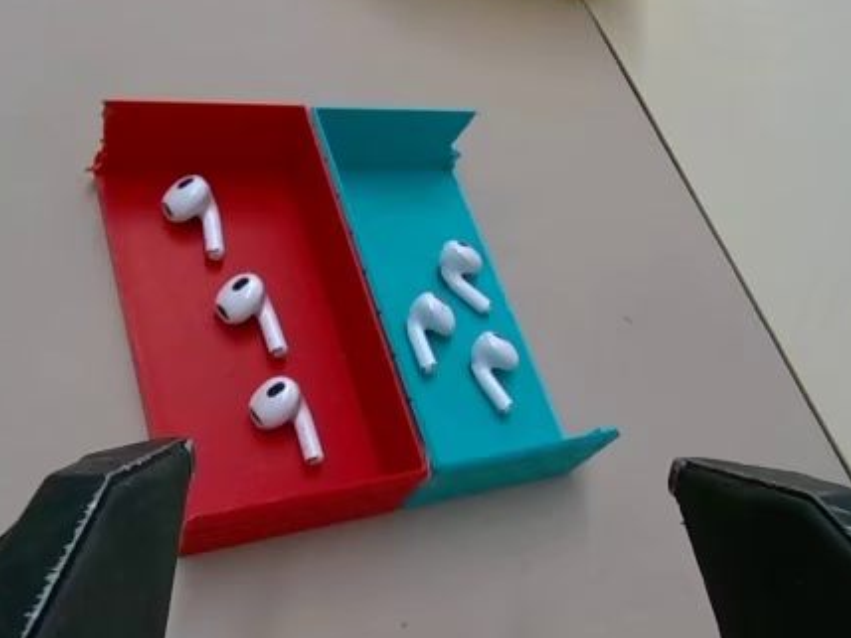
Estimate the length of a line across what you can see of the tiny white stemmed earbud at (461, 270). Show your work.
True size ≈ 2.5 cm
Endpoints: (456, 241), (468, 304)
Size in pixels = √((468 − 456)² + (304 − 241)²) = 64 px
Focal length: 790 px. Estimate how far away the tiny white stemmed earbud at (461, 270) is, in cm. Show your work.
Distance from the camera = focal length × true size / size in pixels = 790 × 2.5 / 64 = 30.9 cm
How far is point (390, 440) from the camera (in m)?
0.25
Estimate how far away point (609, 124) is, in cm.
39.9
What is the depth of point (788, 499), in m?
0.08
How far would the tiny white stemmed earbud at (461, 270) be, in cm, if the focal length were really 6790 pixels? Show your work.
Distance from the camera = focal length × true size / size in pixels = 6790 × 2.5 / 64 = 265.2 cm
